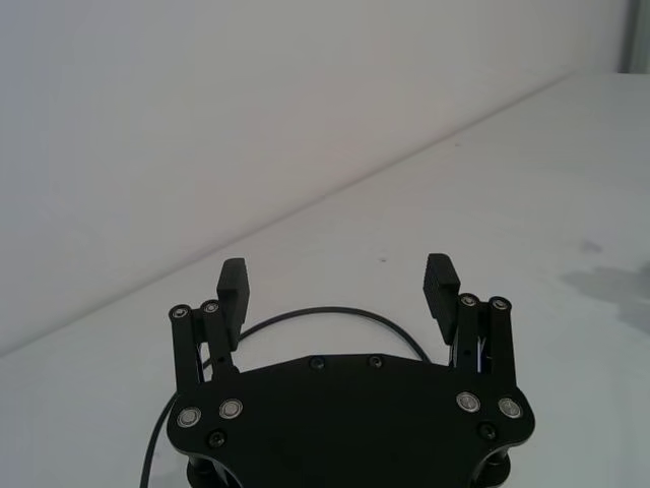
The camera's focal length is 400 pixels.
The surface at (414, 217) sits 56 cm from the camera.
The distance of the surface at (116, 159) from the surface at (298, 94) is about 23 cm.
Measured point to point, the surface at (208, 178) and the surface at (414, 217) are 28 cm apart.
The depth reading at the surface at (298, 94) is 50 cm.
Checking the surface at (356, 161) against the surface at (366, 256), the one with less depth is the surface at (366, 256).
